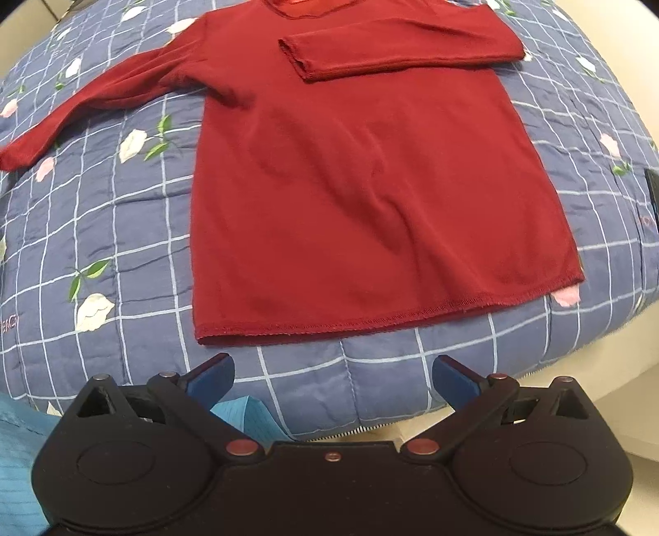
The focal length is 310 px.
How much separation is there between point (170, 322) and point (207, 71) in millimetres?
283

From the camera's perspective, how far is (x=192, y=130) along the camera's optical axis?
0.939 feet

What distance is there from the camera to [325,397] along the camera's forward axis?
0.26m

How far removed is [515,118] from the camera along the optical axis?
0.29 meters

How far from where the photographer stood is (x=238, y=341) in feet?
0.84

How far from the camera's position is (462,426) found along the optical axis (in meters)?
0.06

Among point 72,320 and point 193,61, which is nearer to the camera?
point 72,320

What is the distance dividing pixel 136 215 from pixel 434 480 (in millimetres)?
340

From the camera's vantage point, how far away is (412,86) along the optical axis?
289mm

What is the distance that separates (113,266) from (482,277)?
0.37m

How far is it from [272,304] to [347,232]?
0.09 meters

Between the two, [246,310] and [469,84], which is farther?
[469,84]

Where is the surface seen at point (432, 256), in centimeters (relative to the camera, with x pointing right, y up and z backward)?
(8.1, 2.3, -24.2)

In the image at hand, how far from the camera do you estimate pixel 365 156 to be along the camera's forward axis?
0.842ft

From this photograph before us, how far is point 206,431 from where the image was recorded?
60 mm

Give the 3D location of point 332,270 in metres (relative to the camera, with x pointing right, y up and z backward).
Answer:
(-0.001, 0.011, -0.251)

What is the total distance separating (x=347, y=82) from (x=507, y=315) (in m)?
0.30

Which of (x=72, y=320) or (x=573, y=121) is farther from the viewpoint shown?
(x=573, y=121)

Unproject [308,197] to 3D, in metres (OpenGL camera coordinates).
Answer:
(-0.021, 0.075, -0.258)

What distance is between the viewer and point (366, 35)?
302mm

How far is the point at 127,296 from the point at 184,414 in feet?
0.85
